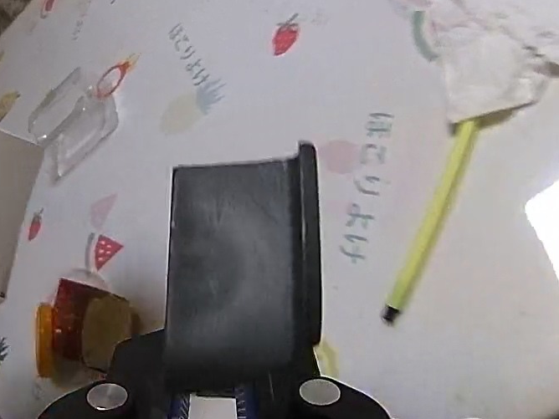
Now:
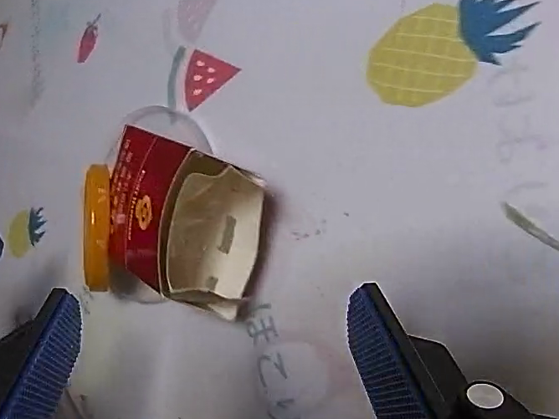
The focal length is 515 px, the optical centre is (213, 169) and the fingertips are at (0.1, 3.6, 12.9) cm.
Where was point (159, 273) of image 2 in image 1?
[80, 358]
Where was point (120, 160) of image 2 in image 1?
[57, 299]
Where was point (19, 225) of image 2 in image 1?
out of view
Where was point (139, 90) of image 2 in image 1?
[68, 258]
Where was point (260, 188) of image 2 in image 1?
[130, 309]
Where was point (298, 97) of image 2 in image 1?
[151, 259]
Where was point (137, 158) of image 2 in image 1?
[67, 297]
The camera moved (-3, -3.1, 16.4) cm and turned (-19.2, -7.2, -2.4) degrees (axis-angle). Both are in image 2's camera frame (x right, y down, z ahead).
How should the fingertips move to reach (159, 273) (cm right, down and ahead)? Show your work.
Match in image 1: (80, 358)
Lens distortion: too large to triangulate
Depth ≈ 17.6 cm
Right of the camera = (x - centre x) * depth / focal length = (159 - 213) * 17.6 / 515 = -1.8 cm
Down from the camera = (y - centre y) * depth / focal length = (273 - 169) * 17.6 / 515 = 3.6 cm
From the fingertips = (right, down, depth) - fingertips = (-1.8, 3.6, 17.6) - (0.1, 3.6, 12.9) = (-1.9, 0.0, 4.7) cm
Between the fingers? no
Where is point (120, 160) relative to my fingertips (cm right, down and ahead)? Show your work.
Match in image 1: (57, 299)
Lens distortion: too large to triangulate
Depth ≈ 20.9 cm
Right of the camera = (x - centre x) * depth / focal length = (120 - 213) * 20.9 / 515 = -3.8 cm
Down from the camera = (y - centre y) * depth / focal length = (160 - 169) * 20.9 / 515 = -0.4 cm
From the fingertips = (right, down, depth) - fingertips = (-3.8, -0.4, 20.9) - (0.1, 3.6, 12.9) = (-3.9, -4.0, 8.0) cm
Between the fingers? no
